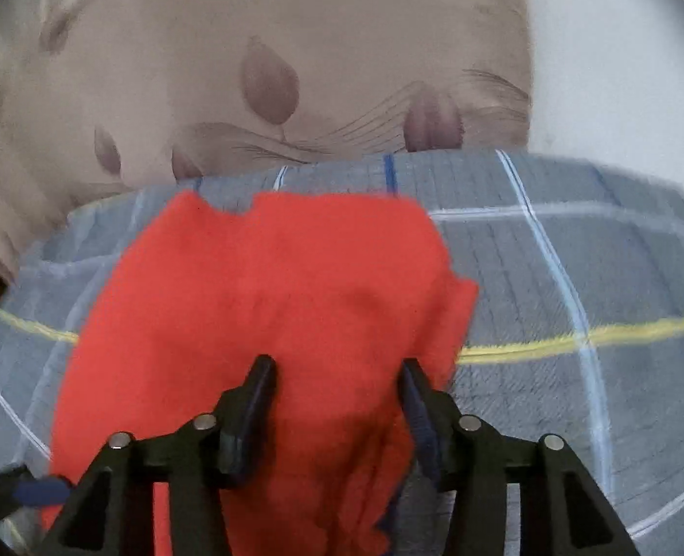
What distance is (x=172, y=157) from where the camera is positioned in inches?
11.93

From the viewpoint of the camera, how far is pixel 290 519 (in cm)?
7.7

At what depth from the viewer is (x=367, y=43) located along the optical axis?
18.7 centimetres

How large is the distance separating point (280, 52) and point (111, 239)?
0.291 metres

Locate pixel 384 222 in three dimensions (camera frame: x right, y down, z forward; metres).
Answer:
(0.024, -0.031, 0.167)

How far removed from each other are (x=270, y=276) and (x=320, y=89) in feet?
0.590

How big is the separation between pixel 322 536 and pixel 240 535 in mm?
29

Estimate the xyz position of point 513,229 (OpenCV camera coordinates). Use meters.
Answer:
(0.118, -0.034, 0.181)

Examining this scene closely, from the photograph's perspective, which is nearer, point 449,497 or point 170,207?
point 449,497

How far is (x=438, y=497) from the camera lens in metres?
0.091

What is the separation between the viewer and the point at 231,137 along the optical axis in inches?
10.73

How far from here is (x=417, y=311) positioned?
5.09 inches

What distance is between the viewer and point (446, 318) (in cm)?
13.5

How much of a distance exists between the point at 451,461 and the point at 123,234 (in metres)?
0.387

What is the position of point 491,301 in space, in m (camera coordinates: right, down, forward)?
(0.082, 0.012, 0.151)

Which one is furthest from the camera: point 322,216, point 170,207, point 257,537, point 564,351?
point 170,207

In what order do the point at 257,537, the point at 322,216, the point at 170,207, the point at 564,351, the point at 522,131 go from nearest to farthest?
the point at 257,537
the point at 564,351
the point at 322,216
the point at 170,207
the point at 522,131

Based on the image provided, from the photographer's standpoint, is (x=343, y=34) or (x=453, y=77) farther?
(x=453, y=77)

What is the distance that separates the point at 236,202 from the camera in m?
0.264

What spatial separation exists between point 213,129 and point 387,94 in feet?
0.580

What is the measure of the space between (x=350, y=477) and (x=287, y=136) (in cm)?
27.7

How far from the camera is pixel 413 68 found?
0.202 m

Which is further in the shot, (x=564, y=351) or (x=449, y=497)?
(x=564, y=351)
